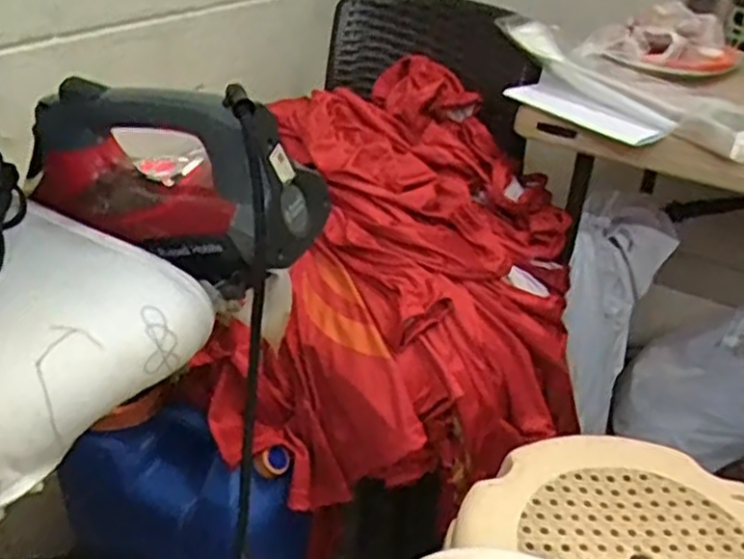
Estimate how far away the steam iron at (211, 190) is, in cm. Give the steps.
Opposite edges: (41, 98), (316, 236)
Real size across the view ≈ 24.5 cm
Size in the image = sqrt((316 - 41)^2 + (236 - 98)^2) = 308 px
Focal length ≈ 740 px
Depth = focal length * real size / size in the image = 740 * 24.5 / 308 = 58.9 cm
